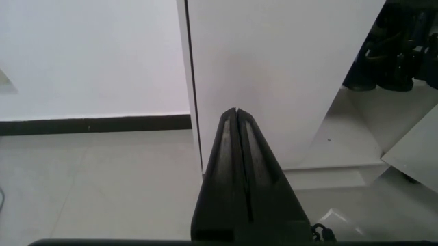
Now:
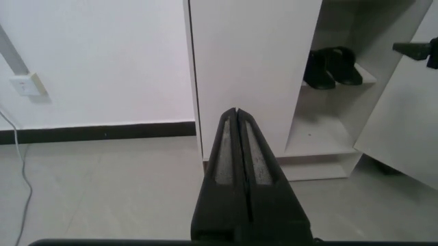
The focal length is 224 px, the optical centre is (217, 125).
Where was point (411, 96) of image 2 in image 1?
out of view
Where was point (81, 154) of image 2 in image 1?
[61, 151]
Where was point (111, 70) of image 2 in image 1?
[87, 54]
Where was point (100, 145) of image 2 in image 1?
[84, 139]
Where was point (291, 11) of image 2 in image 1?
out of view
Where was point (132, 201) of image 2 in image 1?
[119, 212]
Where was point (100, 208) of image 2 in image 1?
[83, 219]
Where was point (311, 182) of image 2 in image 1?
[325, 191]
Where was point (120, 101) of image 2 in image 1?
[101, 91]
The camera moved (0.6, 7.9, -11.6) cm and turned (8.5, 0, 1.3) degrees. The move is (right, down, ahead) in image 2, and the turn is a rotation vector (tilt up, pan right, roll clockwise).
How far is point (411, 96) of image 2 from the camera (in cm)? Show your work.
In image 1: out of view, so can't triangulate
Depth: about 42.9 cm
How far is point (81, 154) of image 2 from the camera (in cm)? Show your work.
In image 1: (61, 151)
Lens distortion: small
With the camera's turn undone = (61, 151) rotated by (-8.5, 0, -1.3) degrees = (57, 189)
Parallax in y = 189 - 154 = 35 px
Pixels from centre = 189 - 125 = 64 px
Depth = (focal length * move down - pixels from centre * move ahead) / parallax = (224 * 7.9 - 64 * (-11.6)) / 35 = (1769.6 - (-742.4)) / 35 = 2512 / 35 = 71.8 cm
